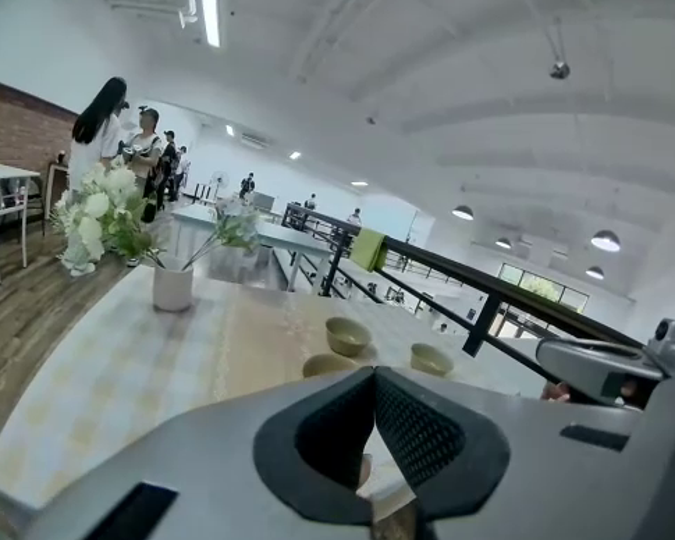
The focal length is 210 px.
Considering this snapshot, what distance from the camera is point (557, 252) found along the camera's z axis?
374.2cm

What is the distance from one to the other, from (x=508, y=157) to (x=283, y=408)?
4.943 metres

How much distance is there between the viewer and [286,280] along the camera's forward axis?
108.07 inches

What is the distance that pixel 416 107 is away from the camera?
295.2cm

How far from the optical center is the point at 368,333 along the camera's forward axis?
49.5cm

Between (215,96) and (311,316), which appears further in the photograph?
(215,96)

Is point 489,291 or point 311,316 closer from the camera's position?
point 311,316

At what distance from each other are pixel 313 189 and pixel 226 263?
3427 millimetres

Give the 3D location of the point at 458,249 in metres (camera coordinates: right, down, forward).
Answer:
(3.304, -0.559, 5.173)

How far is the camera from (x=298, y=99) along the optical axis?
3168 millimetres

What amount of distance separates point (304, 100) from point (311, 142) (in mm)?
782

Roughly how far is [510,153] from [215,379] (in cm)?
488.6

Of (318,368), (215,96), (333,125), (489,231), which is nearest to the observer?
(318,368)

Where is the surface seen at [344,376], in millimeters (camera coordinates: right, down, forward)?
(2, 51, 94)

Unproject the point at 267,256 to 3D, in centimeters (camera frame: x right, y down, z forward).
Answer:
(-113.7, -21.3, 341.2)

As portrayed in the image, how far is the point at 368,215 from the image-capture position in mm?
5380

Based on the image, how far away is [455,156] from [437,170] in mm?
675

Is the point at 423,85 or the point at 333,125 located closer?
the point at 423,85

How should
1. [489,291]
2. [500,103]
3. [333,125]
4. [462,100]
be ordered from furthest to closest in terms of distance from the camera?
[333,125] → [462,100] → [500,103] → [489,291]

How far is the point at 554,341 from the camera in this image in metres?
0.113

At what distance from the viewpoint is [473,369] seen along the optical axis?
518mm

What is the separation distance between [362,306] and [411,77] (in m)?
3.511

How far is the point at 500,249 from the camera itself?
15.767 feet
